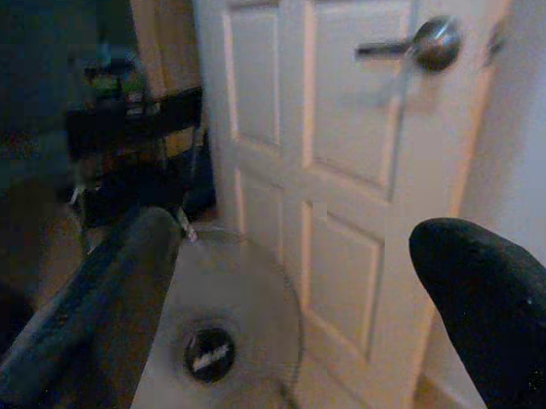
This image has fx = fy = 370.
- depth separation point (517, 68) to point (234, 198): 23 inches
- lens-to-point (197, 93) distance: 38 inches
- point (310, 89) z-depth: 27 inches
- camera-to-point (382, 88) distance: 22 inches
